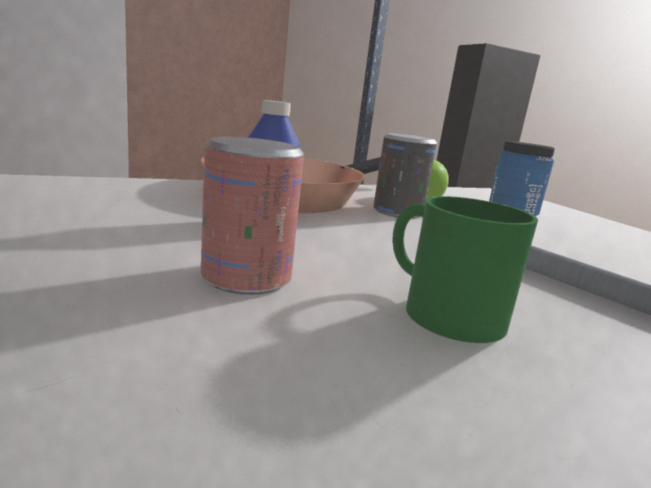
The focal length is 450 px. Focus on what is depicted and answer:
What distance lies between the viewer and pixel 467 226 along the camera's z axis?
0.288m

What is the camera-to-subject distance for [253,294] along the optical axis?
0.341 meters

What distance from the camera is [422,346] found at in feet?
0.976

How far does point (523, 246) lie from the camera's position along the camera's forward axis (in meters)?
0.295

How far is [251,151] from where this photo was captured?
30.5 centimetres

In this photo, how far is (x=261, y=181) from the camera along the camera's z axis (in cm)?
31.1

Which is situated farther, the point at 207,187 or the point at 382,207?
the point at 382,207

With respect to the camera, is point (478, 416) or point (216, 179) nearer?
point (478, 416)

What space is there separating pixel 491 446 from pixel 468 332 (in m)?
0.101

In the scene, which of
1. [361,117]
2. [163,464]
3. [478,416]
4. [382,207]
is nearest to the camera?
[163,464]

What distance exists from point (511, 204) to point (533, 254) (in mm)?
285

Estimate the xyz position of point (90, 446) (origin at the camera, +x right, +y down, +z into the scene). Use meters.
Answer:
(-0.098, 0.084, 0.187)

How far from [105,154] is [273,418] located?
1660 mm

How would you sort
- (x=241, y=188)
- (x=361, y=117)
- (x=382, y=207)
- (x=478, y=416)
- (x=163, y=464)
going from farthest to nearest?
1. (x=361, y=117)
2. (x=382, y=207)
3. (x=241, y=188)
4. (x=478, y=416)
5. (x=163, y=464)

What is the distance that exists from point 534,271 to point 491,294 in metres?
0.200

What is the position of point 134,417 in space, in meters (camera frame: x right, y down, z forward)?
(-0.088, 0.080, 0.205)

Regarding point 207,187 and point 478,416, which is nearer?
point 478,416

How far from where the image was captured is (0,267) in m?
0.335

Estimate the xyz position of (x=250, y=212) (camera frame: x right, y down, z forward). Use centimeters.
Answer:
(-5.3, -2.2, 31.6)

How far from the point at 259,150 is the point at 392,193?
34.2 centimetres

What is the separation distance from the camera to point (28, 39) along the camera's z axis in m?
1.427

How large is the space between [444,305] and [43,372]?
0.240m

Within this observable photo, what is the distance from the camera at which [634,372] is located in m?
0.296
